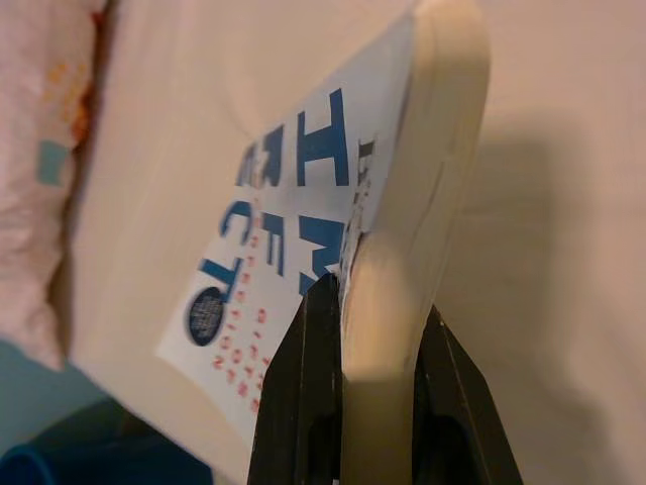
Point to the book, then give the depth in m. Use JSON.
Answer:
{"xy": [332, 191], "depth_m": 0.126}

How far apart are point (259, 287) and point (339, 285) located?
0.092 metres

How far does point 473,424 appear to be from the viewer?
0.063m

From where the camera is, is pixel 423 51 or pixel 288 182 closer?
pixel 423 51

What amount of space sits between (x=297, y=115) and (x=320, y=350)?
102 mm

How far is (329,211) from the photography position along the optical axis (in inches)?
5.01

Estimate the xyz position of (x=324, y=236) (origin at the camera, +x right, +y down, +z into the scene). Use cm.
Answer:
(0.1, 0.0, 12.9)

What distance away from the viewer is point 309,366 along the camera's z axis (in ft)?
0.226

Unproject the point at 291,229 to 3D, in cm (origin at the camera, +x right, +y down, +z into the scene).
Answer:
(-1.2, -0.3, 15.0)

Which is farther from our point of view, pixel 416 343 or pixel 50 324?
pixel 50 324

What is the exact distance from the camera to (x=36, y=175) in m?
0.424

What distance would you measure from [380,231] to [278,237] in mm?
97

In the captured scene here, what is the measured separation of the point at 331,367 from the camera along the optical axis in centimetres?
6.8

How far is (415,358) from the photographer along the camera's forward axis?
0.071m

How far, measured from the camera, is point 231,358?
181mm

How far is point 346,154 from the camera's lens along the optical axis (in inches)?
4.61

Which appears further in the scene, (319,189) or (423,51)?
(319,189)

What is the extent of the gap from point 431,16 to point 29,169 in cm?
47.4
